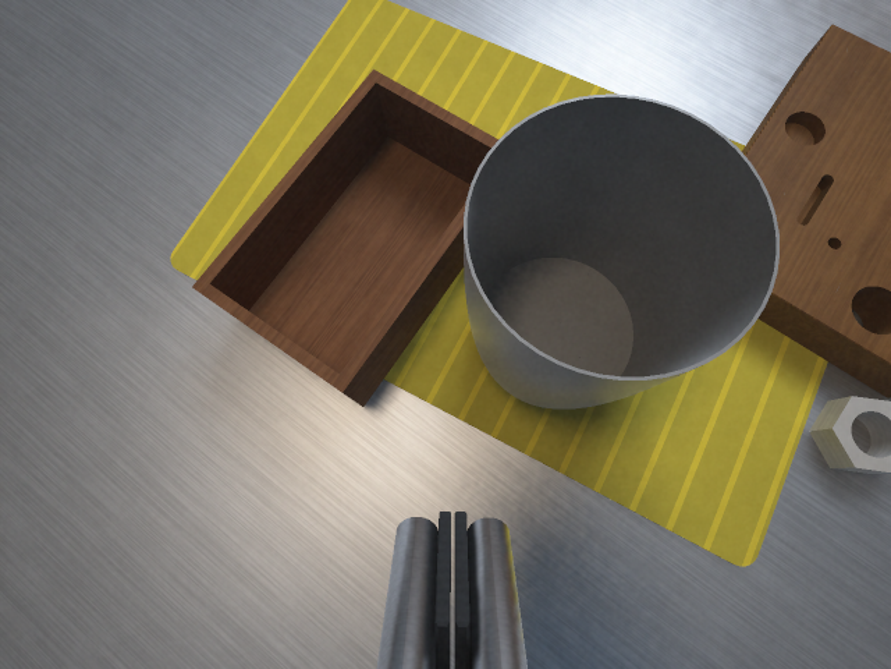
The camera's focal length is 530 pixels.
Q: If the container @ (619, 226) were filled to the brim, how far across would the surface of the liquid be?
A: about 4 in
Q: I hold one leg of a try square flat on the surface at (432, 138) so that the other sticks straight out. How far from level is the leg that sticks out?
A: about 0 degrees
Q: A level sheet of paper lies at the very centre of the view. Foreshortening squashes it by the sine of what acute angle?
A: about 75 degrees
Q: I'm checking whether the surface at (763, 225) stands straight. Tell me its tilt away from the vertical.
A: about 0 degrees
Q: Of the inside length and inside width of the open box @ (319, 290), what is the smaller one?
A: about 3 in
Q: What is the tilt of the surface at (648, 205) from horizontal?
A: about 88 degrees
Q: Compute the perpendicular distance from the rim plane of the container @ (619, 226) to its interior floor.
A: about 4 in
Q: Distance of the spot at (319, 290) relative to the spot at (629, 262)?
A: about 6 in
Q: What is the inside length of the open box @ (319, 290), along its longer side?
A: about 5 in
